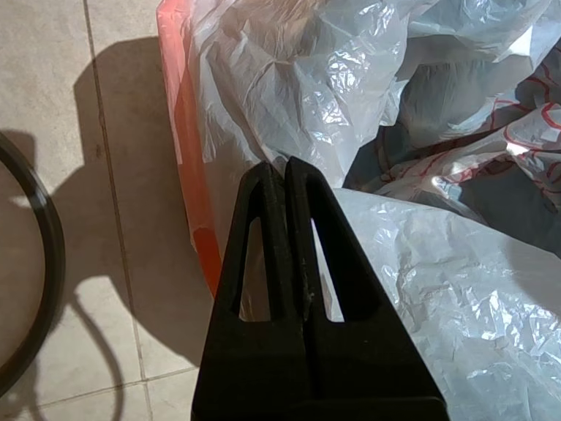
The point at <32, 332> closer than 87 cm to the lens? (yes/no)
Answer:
Yes
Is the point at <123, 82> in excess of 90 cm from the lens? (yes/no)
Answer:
No
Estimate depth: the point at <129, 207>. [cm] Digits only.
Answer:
37.5
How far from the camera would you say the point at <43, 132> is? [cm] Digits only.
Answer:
34.8
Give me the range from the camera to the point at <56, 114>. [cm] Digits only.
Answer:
35.1
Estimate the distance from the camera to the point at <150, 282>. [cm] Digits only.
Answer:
38.4
